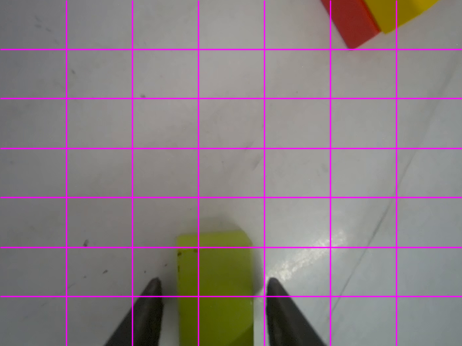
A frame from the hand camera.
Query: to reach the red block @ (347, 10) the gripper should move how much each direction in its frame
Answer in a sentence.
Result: That's 5.5 cm right, 10.0 cm up and 4.6 cm forward.
